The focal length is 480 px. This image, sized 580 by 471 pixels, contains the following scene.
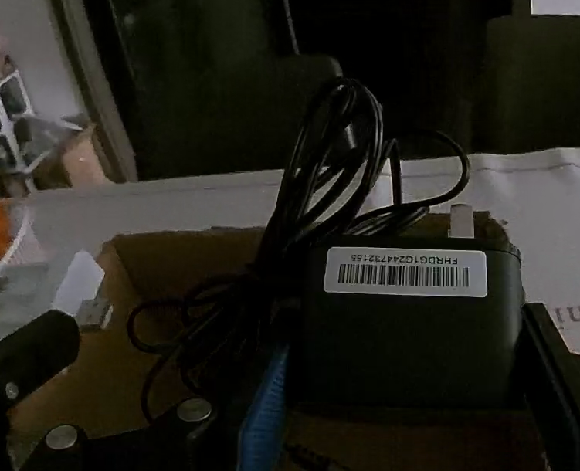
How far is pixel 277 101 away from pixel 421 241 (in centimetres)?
55.9

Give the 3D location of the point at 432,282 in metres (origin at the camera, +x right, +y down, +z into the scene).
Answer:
(0.031, 0.011, 0.101)

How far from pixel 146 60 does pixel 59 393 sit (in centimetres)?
160.8

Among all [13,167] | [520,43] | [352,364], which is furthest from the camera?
[13,167]

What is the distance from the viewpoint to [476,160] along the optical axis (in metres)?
0.51

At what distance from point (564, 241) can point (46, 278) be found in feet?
1.31

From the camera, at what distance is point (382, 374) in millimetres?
97

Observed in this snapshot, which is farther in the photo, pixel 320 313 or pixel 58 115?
pixel 58 115

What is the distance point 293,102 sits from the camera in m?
0.62

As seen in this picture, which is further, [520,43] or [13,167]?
[13,167]

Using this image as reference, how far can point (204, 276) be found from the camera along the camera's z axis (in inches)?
10.78

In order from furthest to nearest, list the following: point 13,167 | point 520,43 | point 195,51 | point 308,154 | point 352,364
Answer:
point 13,167, point 195,51, point 520,43, point 308,154, point 352,364

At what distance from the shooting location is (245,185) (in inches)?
23.47

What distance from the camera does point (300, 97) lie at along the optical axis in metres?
0.62

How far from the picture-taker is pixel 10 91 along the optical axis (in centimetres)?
161.1

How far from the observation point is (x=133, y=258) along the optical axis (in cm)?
28.2

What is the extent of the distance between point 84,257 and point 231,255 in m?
0.10

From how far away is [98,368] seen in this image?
9.89 inches

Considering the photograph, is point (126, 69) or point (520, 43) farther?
point (126, 69)

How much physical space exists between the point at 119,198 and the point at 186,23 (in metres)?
1.04

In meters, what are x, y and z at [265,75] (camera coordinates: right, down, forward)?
(-0.040, -0.217, 0.633)

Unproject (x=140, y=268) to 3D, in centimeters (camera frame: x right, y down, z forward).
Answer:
(-9.4, 2.1, 28.6)
